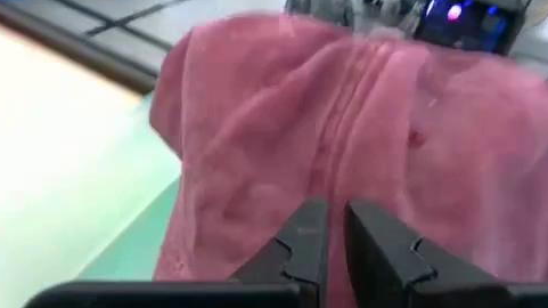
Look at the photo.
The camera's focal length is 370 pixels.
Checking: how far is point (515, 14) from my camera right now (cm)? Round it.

about 169 centimetres

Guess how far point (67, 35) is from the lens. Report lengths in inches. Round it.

about 14 inches

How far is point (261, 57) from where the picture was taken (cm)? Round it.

about 13 centimetres

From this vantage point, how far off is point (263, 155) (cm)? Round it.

about 12 centimetres

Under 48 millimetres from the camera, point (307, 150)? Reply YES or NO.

NO

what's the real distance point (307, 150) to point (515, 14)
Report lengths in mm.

about 2073 millimetres

